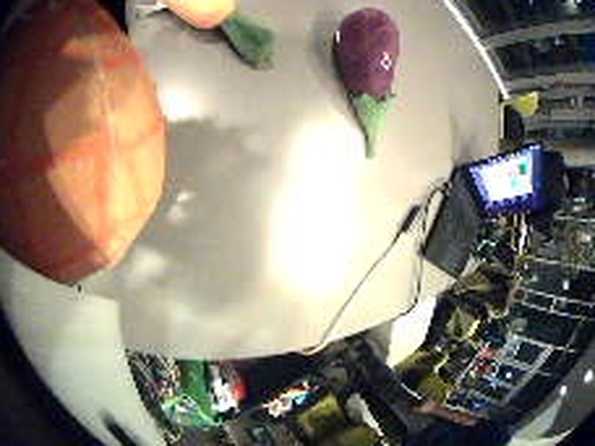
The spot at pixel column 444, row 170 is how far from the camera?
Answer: approx. 37.9 cm
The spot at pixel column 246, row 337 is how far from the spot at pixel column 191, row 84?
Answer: approx. 33.8 cm
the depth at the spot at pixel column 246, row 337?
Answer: approx. 28.5 cm
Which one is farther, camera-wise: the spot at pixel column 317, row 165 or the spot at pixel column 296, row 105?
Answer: the spot at pixel column 317, row 165
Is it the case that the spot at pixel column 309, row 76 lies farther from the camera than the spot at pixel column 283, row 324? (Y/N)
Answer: N
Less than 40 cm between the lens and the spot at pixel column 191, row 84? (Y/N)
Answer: Y
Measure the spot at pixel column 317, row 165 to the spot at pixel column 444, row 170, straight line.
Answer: approx. 35.6 cm
